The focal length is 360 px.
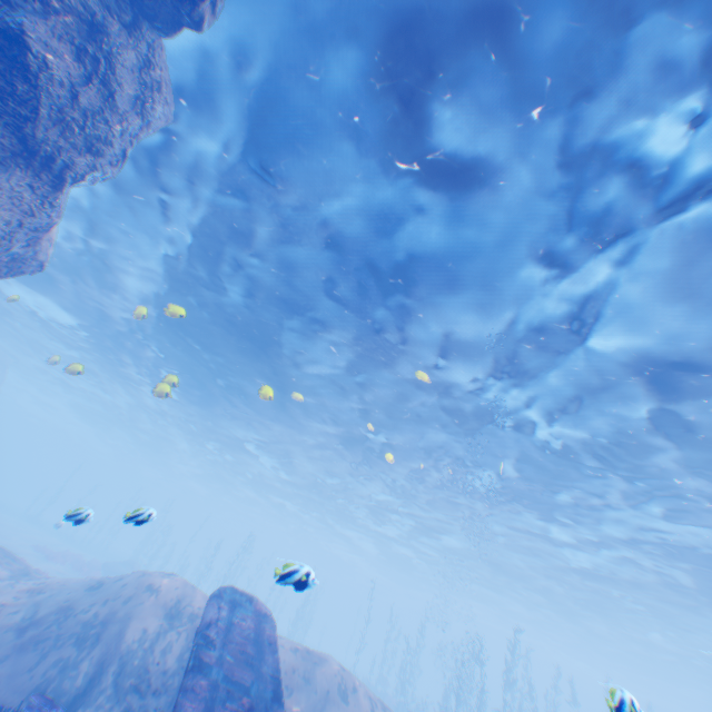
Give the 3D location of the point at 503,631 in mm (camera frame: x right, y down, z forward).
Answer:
(26060, 48678, 62938)

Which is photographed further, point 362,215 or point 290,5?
point 362,215

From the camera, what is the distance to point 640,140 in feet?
21.4

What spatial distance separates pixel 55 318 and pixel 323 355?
21.2m

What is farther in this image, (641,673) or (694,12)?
(641,673)

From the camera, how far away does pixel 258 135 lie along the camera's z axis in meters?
9.07

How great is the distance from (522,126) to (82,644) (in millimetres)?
14880

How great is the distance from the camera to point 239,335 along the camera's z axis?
17.1 m

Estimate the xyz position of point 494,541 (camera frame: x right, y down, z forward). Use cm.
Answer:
(1047, 1400, 2691)

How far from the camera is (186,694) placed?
6.31 metres

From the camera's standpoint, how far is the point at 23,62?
600 centimetres

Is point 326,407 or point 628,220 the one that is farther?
point 326,407

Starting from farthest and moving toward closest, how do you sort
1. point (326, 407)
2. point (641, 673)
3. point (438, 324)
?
point (641, 673), point (326, 407), point (438, 324)

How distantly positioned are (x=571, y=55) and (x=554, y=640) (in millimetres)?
68615

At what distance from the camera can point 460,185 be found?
27.0 ft

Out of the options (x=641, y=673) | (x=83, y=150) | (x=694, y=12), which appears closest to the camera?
(x=694, y=12)

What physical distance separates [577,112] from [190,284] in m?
14.3

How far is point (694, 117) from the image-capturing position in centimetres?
604

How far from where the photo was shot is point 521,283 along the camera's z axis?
31.5ft

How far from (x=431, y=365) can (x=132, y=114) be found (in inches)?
442

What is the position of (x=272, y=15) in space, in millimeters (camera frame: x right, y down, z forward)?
(-1667, -6768, 7066)

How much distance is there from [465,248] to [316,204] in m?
4.30

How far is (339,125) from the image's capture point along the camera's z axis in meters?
8.18
